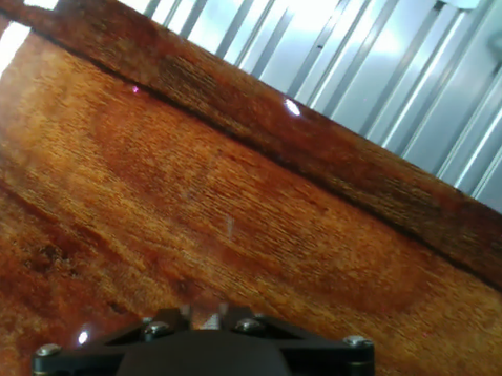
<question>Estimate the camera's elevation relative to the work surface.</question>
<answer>47.2 cm</answer>
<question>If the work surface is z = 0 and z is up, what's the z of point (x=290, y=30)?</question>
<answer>0.0 cm</answer>
